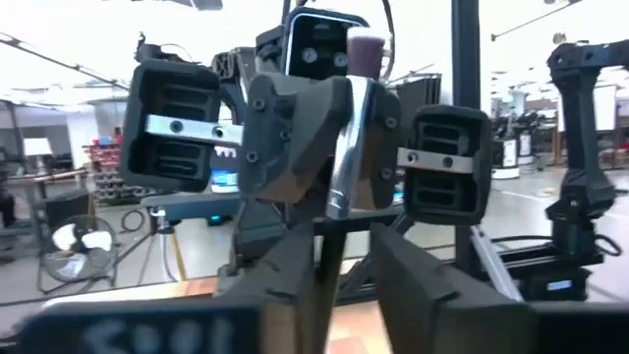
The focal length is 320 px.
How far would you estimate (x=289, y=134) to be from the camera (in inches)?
5.89

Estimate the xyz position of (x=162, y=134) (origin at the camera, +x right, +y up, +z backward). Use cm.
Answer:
(-7.7, 2.3, -15.8)

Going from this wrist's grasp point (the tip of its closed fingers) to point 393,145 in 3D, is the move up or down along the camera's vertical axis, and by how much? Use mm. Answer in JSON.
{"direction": "up", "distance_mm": 36}

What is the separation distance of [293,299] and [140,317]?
0.101 ft

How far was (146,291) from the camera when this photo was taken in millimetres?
585

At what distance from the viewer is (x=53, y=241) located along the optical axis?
102.52 inches

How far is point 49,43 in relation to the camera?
12.656 feet

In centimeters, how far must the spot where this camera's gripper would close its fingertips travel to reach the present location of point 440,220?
8.8

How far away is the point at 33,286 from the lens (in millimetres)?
2484

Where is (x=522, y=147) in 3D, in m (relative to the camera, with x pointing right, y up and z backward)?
(3.132, 0.501, -4.818)

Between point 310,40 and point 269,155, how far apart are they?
82mm

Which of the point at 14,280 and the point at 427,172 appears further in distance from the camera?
the point at 14,280

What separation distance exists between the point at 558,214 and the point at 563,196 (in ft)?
0.118

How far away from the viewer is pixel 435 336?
62mm

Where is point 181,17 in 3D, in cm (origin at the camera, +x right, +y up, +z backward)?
(-164.6, 196.8, -381.7)

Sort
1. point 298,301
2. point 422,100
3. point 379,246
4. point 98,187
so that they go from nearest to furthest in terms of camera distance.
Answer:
point 298,301, point 379,246, point 422,100, point 98,187

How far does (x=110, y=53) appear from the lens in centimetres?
415.6

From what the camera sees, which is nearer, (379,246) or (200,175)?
(379,246)

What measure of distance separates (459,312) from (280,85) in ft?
0.408

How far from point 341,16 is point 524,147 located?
560.9 cm

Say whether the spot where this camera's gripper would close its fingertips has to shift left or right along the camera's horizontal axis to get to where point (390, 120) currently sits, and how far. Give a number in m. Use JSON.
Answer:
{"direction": "right", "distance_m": 0.026}

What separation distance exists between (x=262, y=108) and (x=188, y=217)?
74.4cm

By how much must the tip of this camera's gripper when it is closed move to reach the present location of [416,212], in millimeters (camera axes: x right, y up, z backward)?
(45, 1, -67)

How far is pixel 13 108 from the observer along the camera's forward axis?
3.823 meters

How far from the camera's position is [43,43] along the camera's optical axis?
3.819 m

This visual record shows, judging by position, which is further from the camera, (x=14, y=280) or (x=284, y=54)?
(x=14, y=280)

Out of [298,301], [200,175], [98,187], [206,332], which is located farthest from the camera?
[98,187]
